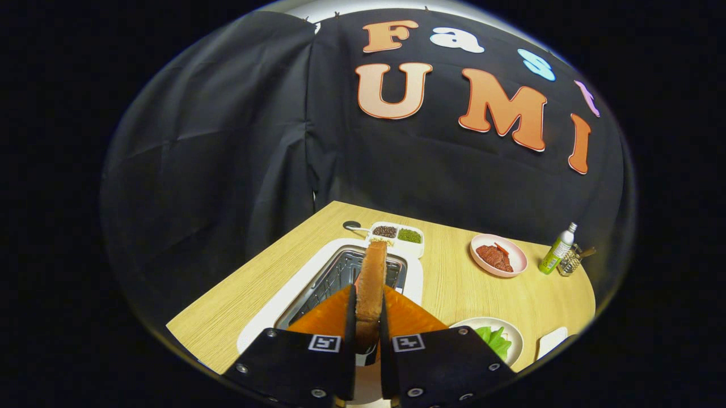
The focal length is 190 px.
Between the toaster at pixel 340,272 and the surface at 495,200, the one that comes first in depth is the toaster at pixel 340,272.
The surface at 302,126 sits 29.9 inches from the camera.
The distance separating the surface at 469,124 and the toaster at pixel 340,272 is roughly 26.9 inches.
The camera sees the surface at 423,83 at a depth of 20.9 inches.
